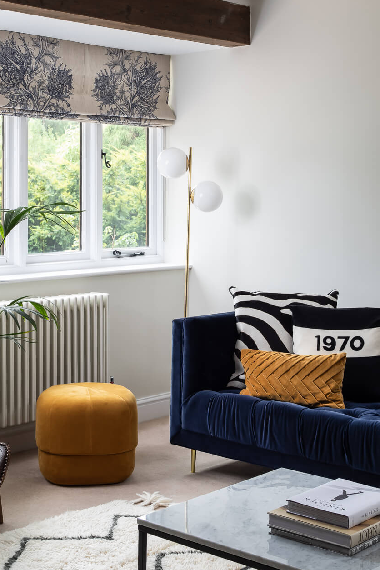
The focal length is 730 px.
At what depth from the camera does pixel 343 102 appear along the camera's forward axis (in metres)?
3.97

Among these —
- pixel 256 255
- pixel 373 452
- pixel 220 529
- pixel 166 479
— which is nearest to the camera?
pixel 220 529

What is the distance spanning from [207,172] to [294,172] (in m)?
0.67

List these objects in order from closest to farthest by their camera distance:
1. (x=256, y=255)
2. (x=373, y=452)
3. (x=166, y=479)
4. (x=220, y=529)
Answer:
1. (x=220, y=529)
2. (x=373, y=452)
3. (x=166, y=479)
4. (x=256, y=255)

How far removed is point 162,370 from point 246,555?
296 cm

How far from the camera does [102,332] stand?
4.32m

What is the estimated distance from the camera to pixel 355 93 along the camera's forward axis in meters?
3.92

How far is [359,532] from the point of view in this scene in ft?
6.36

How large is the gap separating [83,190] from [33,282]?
0.78m

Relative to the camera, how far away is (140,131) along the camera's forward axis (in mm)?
4896

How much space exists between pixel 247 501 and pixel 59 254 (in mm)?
2559

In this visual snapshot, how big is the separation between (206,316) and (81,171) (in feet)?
4.88

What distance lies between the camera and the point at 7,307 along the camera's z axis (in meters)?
3.30

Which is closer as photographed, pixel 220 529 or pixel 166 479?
pixel 220 529

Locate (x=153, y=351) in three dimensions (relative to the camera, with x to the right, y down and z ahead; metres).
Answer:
(-0.24, 0.43, 4.80)

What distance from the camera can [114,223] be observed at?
4.81 meters

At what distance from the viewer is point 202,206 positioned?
4.21 meters

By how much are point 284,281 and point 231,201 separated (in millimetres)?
631

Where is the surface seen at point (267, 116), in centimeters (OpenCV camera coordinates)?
(46, -99, 432)

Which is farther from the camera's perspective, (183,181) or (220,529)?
(183,181)

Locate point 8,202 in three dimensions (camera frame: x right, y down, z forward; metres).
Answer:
(-1.04, -0.47, 4.19)

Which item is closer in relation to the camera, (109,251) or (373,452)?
(373,452)

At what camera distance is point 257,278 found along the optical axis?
4.47 m
